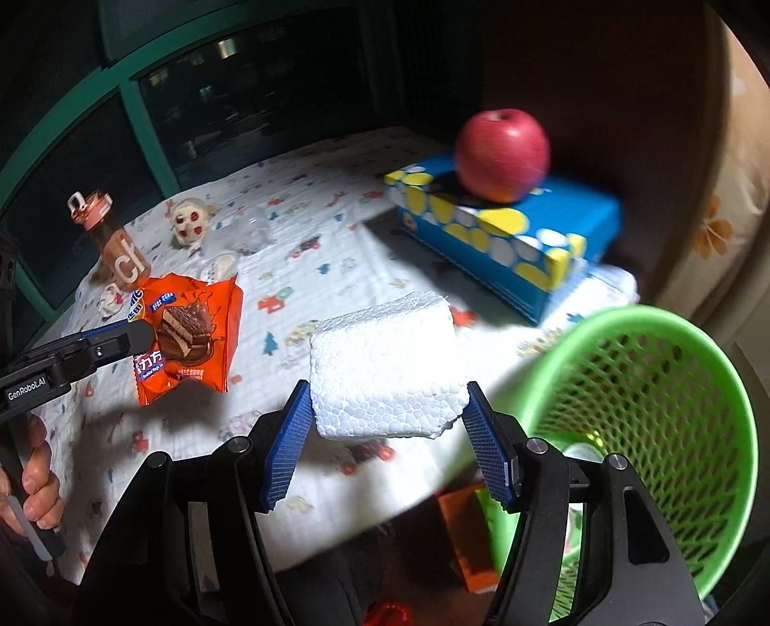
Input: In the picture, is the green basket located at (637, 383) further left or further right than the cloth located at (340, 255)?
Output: right
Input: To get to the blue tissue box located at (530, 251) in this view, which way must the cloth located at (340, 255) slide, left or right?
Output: right
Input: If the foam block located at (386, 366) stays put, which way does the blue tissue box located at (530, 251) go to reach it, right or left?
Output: left
